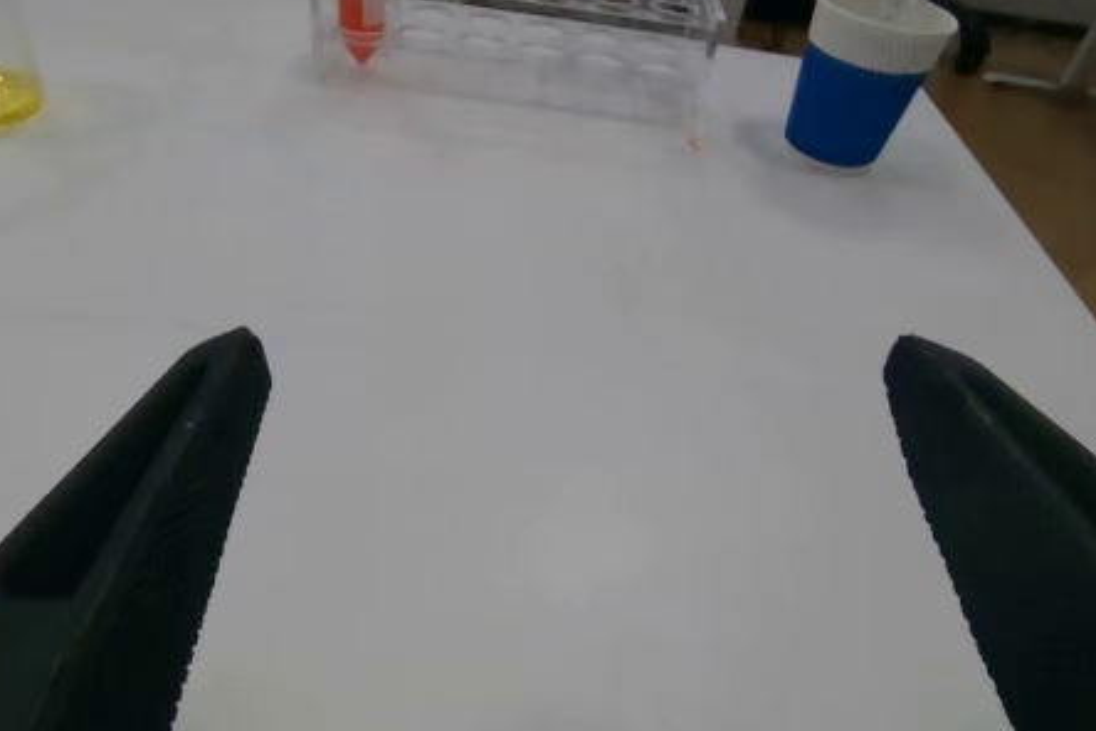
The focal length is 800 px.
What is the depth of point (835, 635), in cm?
26.2
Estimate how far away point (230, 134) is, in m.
0.442
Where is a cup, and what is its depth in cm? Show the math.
Position in the image: (877, 40)
Endpoints: (803, 63), (916, 90)
Size in the image = sqrt((916 - 803)^2 + (90 - 63)^2) = 116 px
Actual size ≈ 6.4 cm
Depth = focal length * actual size / size in the image = 800 * 6.4 / 116 = 44.1 cm
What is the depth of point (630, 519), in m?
0.285
